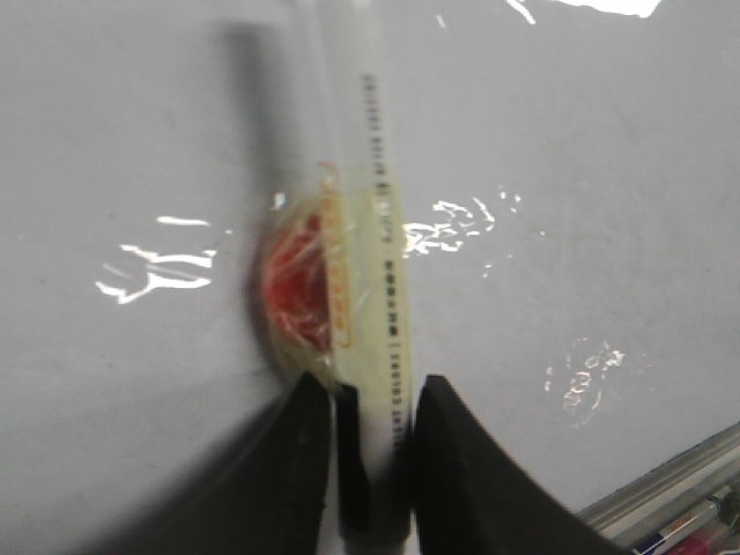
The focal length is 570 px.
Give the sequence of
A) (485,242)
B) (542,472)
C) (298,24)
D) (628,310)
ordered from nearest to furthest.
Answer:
(298,24)
(485,242)
(542,472)
(628,310)

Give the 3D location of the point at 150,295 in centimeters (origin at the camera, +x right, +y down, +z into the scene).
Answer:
(-4.1, 0.8, 10.6)

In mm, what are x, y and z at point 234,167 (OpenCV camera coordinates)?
(-27, -18, 115)

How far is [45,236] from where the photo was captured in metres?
0.10

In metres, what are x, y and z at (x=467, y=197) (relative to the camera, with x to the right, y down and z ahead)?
(0.026, -0.015, 0.153)

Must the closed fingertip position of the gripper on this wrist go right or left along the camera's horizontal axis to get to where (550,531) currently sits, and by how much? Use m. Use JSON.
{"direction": "right", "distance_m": 0.021}

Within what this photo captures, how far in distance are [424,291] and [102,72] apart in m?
0.09

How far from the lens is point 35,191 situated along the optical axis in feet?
0.32

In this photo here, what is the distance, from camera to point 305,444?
86 millimetres

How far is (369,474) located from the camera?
10.2cm

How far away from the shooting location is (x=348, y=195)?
104 millimetres

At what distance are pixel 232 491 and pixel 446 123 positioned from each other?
106mm

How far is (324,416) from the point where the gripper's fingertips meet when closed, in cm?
2.2

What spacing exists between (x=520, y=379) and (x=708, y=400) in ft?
0.38

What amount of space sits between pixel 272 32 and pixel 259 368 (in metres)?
0.07

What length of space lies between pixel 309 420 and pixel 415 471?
0.73 inches

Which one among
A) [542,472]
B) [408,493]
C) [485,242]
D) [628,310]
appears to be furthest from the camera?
[628,310]

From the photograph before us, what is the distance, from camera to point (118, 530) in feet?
0.35

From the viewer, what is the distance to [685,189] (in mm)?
214

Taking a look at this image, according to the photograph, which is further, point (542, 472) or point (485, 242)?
point (542, 472)

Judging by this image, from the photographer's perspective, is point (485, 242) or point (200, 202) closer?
point (200, 202)

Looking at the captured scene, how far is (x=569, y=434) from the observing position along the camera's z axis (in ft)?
0.61

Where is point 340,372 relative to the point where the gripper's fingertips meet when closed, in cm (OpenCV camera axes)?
(-0.5, -1.1, -1.2)

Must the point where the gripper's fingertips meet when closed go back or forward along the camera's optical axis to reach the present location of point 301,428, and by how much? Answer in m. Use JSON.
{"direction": "back", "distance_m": 0.027}

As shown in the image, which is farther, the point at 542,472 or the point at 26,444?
the point at 542,472

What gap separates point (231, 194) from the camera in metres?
0.12
